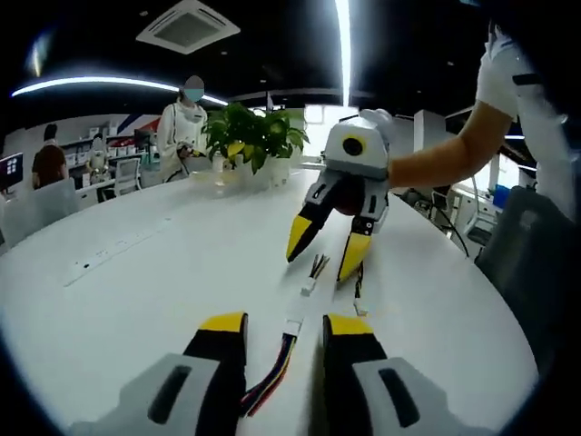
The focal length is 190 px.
Input: Find the distance between the white table near 137,272 and the camera. Tell me briefly.
Output: 177 mm or so.
Input: the depth at the person near 186,118? Answer in a sentence.
Output: Its depth is about 1145 mm.
Input: Depth to the white connector near 309,286, please. Tell me briefly.
Output: Roughly 188 mm.
Input: Can you tell how far the potted plant near 255,137 is from the camera? Tell me briefly.
Output: 542 mm from the camera.
